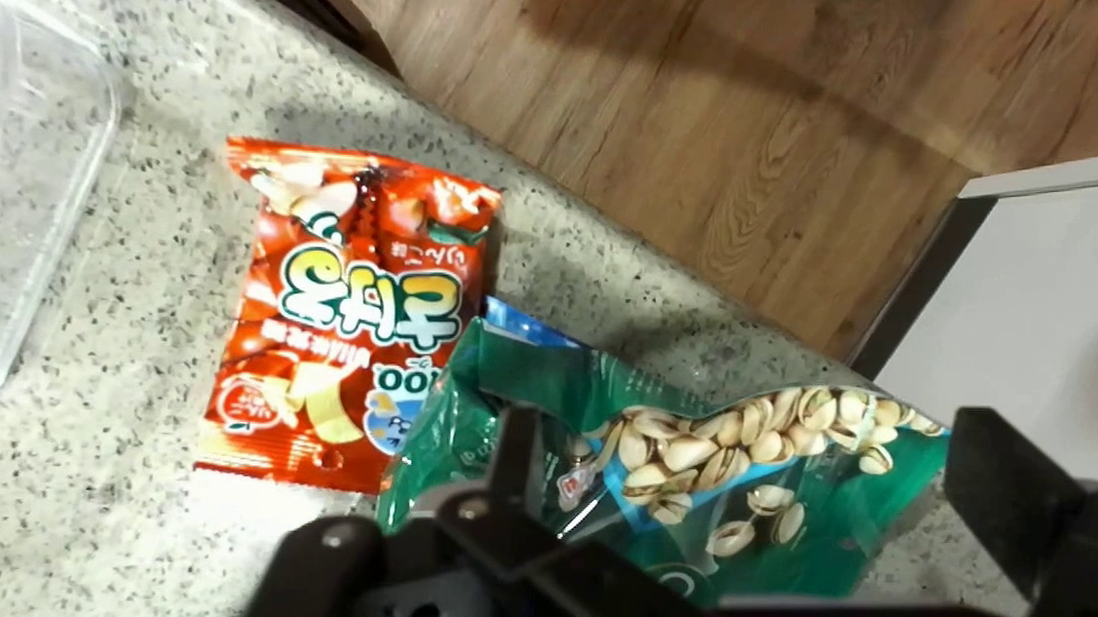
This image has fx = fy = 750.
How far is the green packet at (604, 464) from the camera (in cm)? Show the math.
Real size ≈ 18.9 cm
Endpoints: (411, 429), (895, 517)
Size in the image = √((895 - 411)² + (517 - 429)²) = 492 px
Distance = focal length · real size / size in the image = 750 · 18.9 / 492 = 28.8 cm
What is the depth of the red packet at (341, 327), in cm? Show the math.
Real size ≈ 13.6 cm
Endpoints: (319, 486), (366, 153)
Size in the image = √((366 - 319)² + (486 - 153)²) = 336 px
Distance = focal length · real size / size in the image = 750 · 13.6 / 336 = 30.4 cm
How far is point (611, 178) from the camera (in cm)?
112.1
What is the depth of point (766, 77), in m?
1.116
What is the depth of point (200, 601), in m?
0.323
